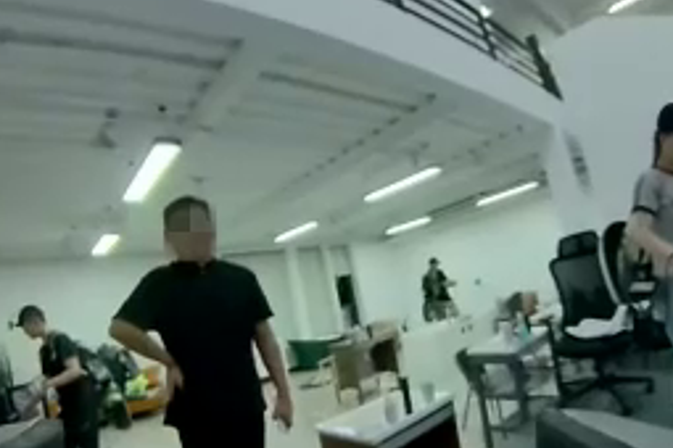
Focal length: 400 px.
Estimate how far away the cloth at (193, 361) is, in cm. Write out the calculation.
Real span ≈ 59.4 cm
Edge pixels: (193, 264), (193, 422)
Apparent span = 422 − 264 = 158 px
Depth = focal length × real span ÷ apparent span = 400 × 59.4 ÷ 158 = 150.4 cm
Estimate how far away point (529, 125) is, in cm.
369.5
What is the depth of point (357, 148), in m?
4.157
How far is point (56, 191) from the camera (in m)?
3.655
